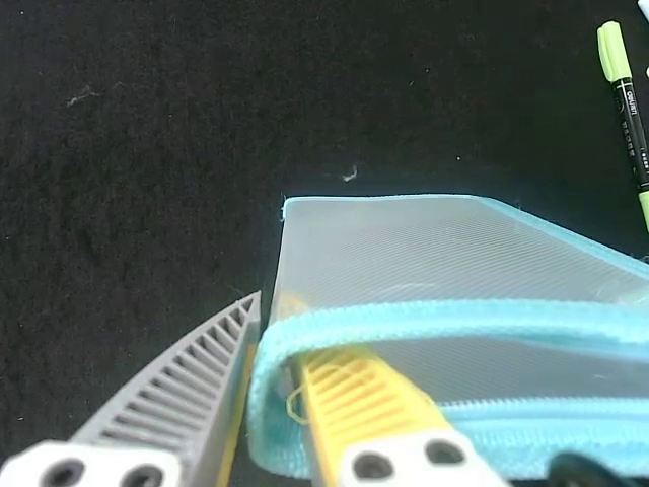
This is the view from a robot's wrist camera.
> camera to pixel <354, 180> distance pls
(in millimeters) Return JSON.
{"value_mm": 288}
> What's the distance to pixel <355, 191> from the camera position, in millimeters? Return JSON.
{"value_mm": 287}
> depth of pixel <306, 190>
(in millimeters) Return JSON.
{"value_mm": 289}
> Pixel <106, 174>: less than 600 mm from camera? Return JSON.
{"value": true}
